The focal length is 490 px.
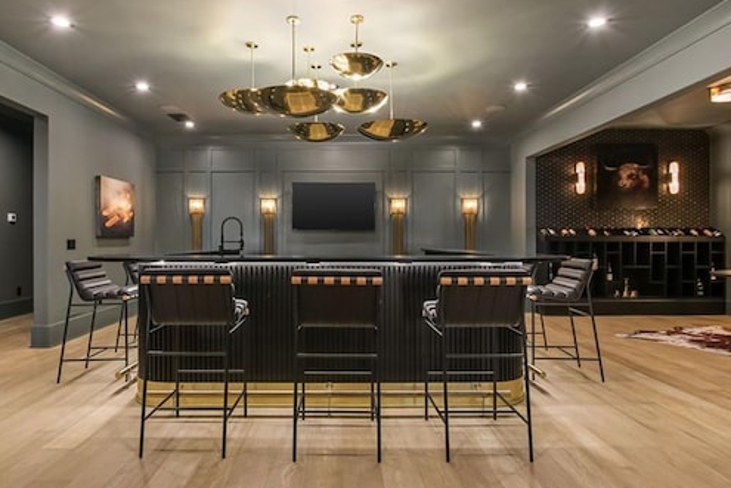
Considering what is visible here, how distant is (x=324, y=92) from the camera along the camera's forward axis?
343 centimetres

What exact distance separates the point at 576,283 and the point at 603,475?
75.0 inches

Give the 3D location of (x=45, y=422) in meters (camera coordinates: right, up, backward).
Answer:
(-2.00, -1.11, -2.99)

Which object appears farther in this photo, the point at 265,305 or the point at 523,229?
the point at 523,229

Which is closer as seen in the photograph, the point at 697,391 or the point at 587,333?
the point at 697,391

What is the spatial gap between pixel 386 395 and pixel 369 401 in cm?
12

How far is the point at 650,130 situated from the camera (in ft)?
26.5

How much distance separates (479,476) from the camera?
2373mm

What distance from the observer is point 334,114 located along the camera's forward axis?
22.6 feet

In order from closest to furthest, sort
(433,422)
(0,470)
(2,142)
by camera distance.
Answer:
(0,470)
(433,422)
(2,142)

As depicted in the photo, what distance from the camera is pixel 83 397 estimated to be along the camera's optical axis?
347 centimetres

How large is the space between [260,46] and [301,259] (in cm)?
224

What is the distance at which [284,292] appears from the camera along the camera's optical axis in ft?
10.6

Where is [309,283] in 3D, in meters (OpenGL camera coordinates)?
(-0.29, -0.20, -2.55)

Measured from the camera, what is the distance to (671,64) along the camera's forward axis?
4.37 m

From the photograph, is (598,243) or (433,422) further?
(598,243)

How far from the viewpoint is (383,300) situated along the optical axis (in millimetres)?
3232

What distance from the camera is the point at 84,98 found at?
18.7 feet

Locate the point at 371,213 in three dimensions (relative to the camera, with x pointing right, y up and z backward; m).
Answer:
(0.10, 0.52, -8.44)

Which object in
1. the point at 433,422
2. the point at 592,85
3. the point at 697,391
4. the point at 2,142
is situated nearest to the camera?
the point at 433,422

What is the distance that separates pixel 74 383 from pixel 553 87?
5664 mm

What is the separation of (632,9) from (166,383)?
4339 millimetres

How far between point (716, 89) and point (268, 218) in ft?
20.5
